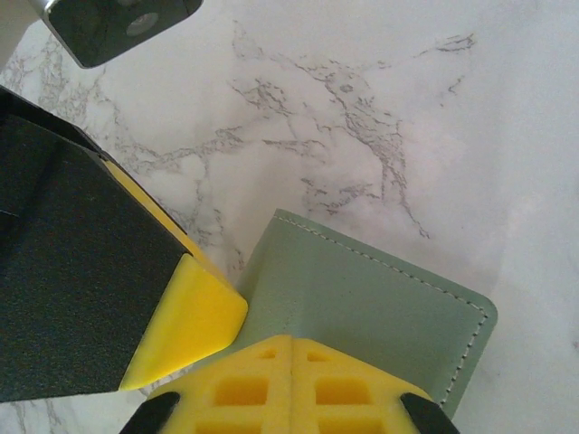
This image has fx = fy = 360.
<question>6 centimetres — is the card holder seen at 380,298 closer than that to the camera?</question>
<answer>no</answer>
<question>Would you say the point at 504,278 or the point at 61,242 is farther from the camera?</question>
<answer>the point at 504,278</answer>
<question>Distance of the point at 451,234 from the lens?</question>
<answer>11.4 centimetres</answer>
